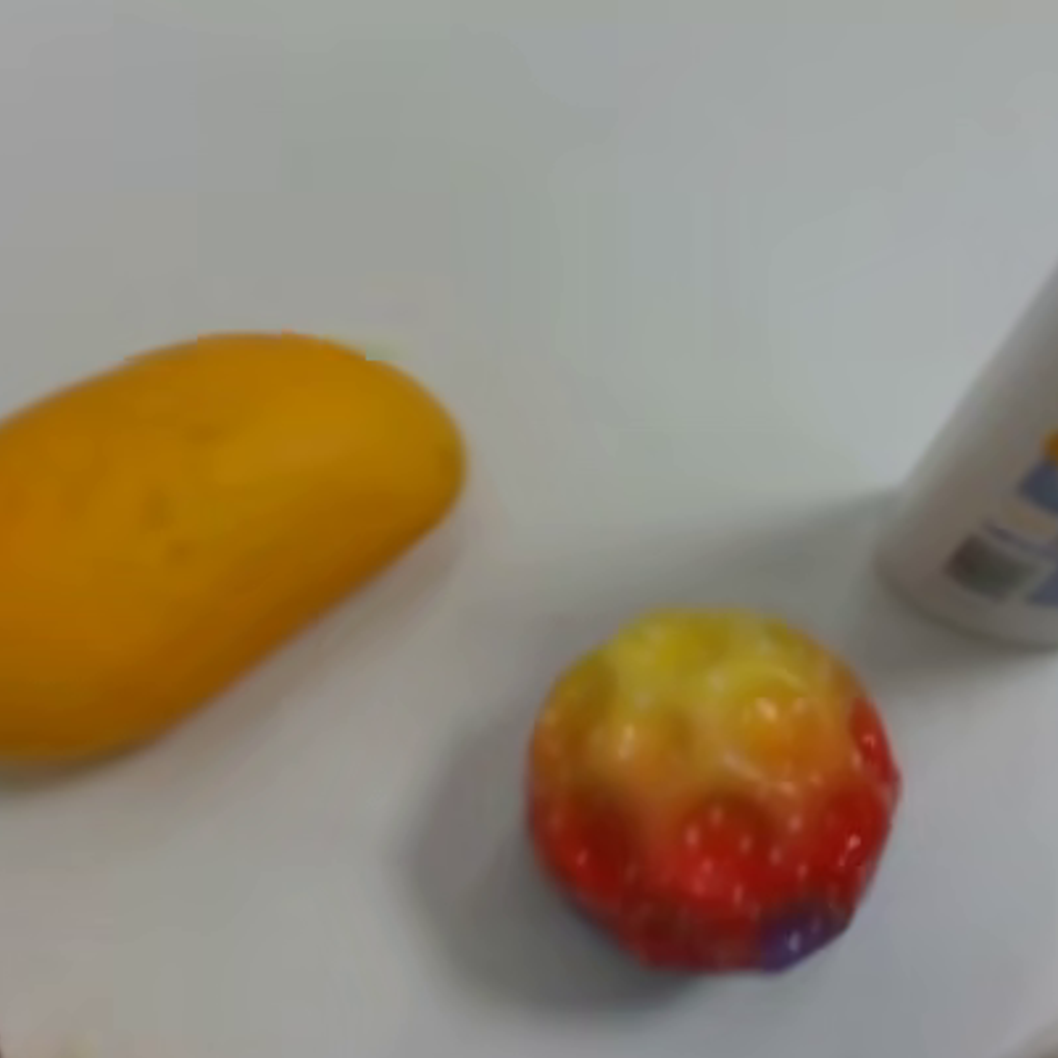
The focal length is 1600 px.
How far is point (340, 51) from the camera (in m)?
0.369
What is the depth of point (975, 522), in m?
0.276
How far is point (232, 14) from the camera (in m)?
0.371
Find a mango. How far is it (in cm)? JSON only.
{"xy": [82, 572], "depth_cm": 26.1}
